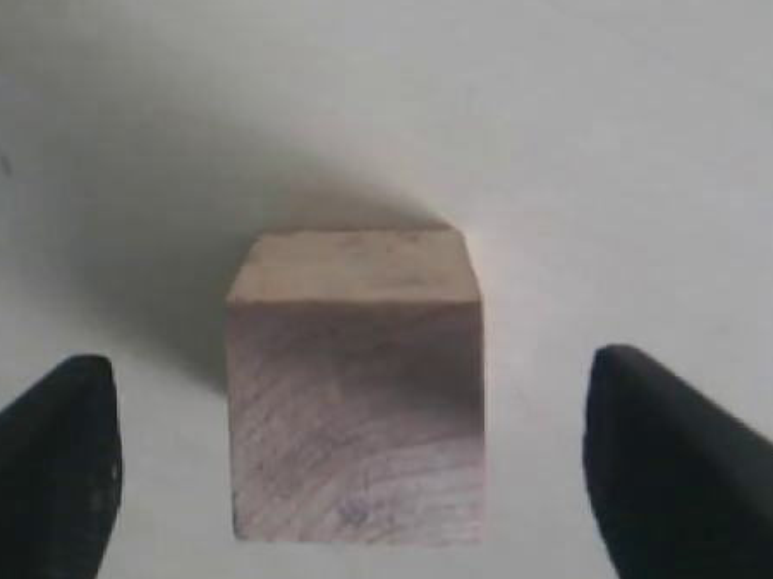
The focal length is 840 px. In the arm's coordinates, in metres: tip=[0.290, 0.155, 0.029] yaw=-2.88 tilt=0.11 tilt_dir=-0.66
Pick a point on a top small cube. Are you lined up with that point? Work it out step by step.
Top small cube: at (320, 267)
Where the gripper would land: (354, 398)
Offset right in the picture ≈ -0.007 m
Offset up in the picture ≈ 0.013 m
Picture right, in the arm's axes = (cos(yaw), sin(yaw)) = (cos(-2.88), sin(-2.88)) = (-0.966, -0.259)
Picture up, in the arm's axes = (-sin(yaw), cos(yaw)) = (0.259, -0.966)
Move = offset right × picture right + offset up × picture up = -0.007 × (-0.966, -0.259) + 0.013 × (0.259, -0.966) = (0.010, -0.011) m
Goal = tip + move = (0.290, 0.155) + (0.010, -0.011) = (0.300, 0.144) m
Length of the move = √(0.010² + (-0.011)²) = 0.015 m
Lined up (within 0.02 m)? 0.015 < 0.02, so yes
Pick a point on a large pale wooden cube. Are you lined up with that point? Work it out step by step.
Large pale wooden cube: at (354, 327)
Where the gripper would land: (354, 398)
Offset right in the picture ≈ 0.000 m
Offset up in the picture ≈ 0.010 m
Picture right, in the arm's axes = (cos(yaw), sin(yaw)) = (cos(-2.88), sin(-2.88)) = (-0.966, -0.259)
Picture up, in the arm's axes = (-sin(yaw), cos(yaw)) = (0.259, -0.966)
Move = offset right × picture right + offset up × picture up = 0.000 × (-0.966, -0.259) + 0.010 × (0.259, -0.966) = (0.003, -0.010) m
Goal = tip + move = (0.290, 0.155) + (0.003, -0.010) = (0.293, 0.145) m
Length of the move = √(0.003² + (-0.010)²) = 0.010 m
Lined up (within 0.02 m)? 0.010 < 0.02, so yes
